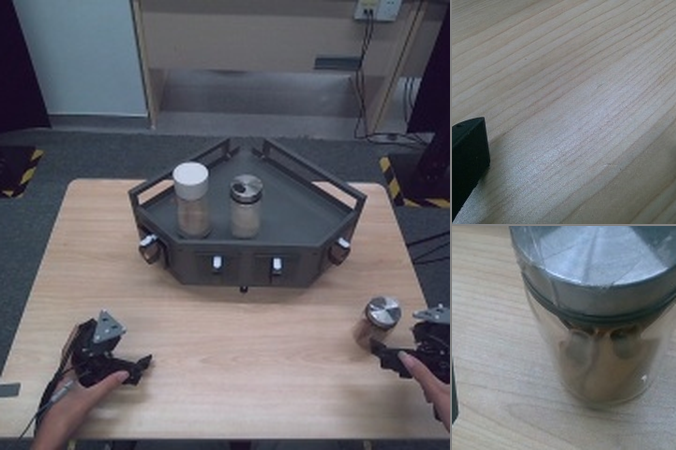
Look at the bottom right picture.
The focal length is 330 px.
Range to the steel-capped jar near (606, 278)?
Approx. 7.6 cm
From this vantage point, how far off is point (482, 231)?
Approx. 22.4 cm
Which one is closer to the lens, point (540, 300) or point (465, 427), in this image?
Point (540, 300)
Between point (454, 429) and point (509, 246), what's closest to the camera?
Point (454, 429)
Camera-to-point (488, 372) range?
Approx. 17.9 cm
Find the real distance, not the image one, between the steel-capped jar near (606, 278) and point (482, 231).
Approx. 17.1 cm
Is point (494, 358) at less than 7 cm from the camera? Write 1 for yes and 0 for no.
0
